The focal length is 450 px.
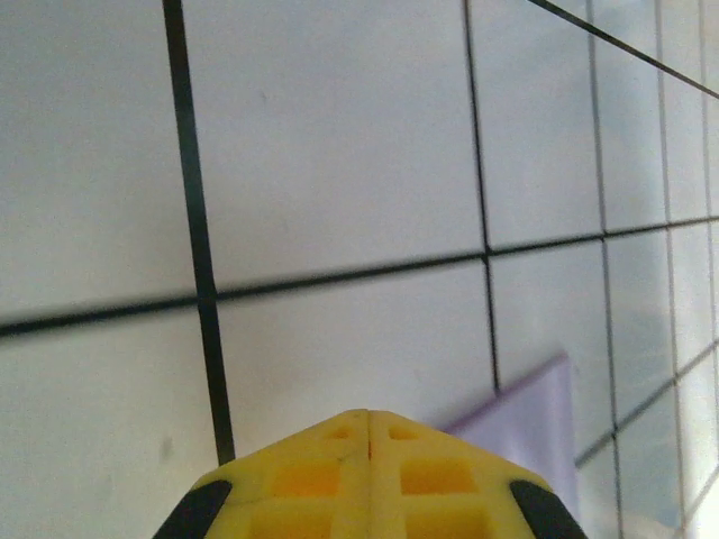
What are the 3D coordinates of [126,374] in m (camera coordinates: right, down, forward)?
(-0.043, 0.019, 0.083)

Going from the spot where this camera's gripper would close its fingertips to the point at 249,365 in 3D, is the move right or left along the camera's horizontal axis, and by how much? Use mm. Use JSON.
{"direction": "left", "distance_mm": 25}

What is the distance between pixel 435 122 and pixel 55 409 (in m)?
0.122

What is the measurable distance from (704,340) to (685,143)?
5.86 inches

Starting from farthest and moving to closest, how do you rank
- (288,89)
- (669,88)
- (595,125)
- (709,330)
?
(709,330) → (669,88) → (595,125) → (288,89)

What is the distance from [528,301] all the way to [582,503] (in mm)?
105

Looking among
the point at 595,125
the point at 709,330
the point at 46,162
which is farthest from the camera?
the point at 709,330

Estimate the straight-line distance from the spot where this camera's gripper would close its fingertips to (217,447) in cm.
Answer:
3.1

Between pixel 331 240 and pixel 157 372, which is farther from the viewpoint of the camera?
pixel 331 240

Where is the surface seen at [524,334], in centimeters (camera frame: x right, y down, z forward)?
(6.4, 2.4, 17.1)

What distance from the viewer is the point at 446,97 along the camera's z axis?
0.143 meters

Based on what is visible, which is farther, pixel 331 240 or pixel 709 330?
pixel 709 330

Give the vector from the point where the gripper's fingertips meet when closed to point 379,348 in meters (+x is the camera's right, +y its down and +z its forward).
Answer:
(0.005, -0.013, 0.030)

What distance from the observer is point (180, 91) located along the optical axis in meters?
0.090

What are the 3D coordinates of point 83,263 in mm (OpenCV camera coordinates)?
(-49, -2, 79)

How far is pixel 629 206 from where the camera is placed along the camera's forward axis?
24.1cm

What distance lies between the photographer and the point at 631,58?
0.245 meters

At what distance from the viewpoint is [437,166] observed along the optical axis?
0.140 m

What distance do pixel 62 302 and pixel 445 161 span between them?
111 mm

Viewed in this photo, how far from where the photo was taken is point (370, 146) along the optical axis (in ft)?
0.400

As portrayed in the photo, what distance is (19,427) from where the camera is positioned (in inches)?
2.87

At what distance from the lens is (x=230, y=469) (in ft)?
0.223

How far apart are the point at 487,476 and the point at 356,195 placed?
2.99 inches

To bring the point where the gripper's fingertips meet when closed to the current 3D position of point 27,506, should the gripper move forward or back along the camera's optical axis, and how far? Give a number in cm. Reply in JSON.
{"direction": "back", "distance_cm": 2.0}

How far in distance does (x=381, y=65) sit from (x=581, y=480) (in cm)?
19.6

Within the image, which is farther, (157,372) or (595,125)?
(595,125)

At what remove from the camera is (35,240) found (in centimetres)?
7.4
